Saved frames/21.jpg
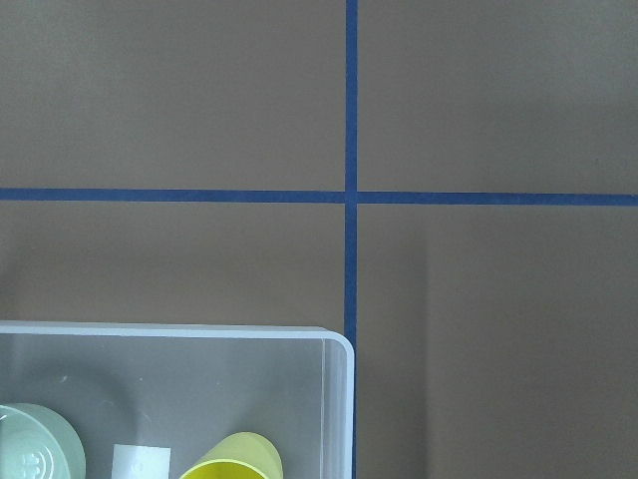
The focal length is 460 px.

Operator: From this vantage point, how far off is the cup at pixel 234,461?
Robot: 283 mm
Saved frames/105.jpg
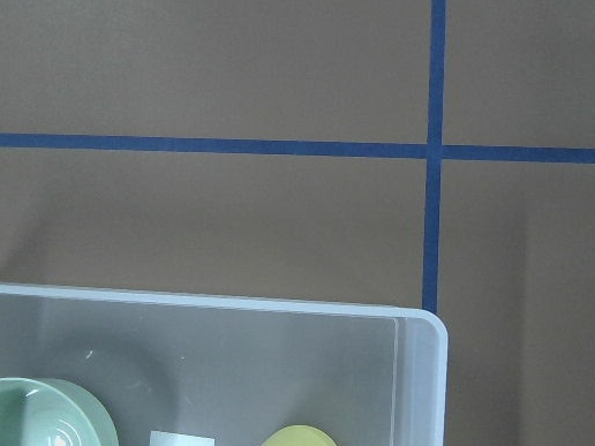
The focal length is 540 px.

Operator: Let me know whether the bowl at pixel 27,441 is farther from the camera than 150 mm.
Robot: yes
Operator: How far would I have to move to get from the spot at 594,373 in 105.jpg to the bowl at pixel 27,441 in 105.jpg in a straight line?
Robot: 384 mm
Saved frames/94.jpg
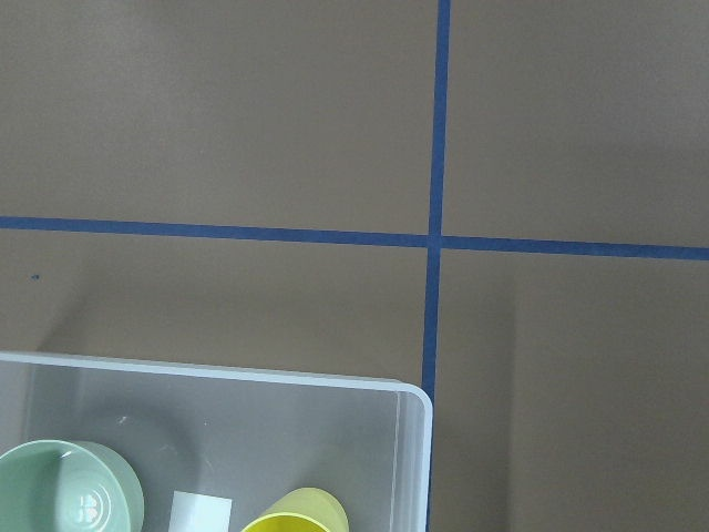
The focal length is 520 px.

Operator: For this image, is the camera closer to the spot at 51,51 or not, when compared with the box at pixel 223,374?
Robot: no
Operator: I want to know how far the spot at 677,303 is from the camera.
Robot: 378 mm
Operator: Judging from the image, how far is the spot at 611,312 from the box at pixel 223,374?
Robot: 279 mm
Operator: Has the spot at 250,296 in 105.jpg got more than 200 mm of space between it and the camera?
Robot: yes
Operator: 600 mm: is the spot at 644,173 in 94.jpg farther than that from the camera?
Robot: no
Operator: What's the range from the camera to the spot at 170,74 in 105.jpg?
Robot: 384 mm
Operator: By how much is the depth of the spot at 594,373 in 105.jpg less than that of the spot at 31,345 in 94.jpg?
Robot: 66 mm
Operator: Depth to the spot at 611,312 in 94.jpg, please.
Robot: 380 mm
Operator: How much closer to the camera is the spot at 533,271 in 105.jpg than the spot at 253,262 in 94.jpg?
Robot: 53 mm
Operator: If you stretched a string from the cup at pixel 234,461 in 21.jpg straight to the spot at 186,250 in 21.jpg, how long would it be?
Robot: 167 mm
